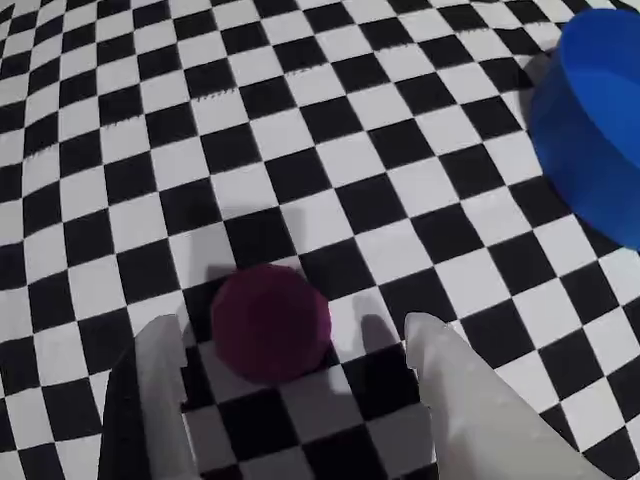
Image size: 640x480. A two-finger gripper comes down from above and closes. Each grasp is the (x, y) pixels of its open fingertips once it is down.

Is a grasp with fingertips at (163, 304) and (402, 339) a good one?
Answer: Yes

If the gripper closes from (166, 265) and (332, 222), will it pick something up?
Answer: No

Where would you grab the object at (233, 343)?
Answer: [[185, 360], [363, 314]]

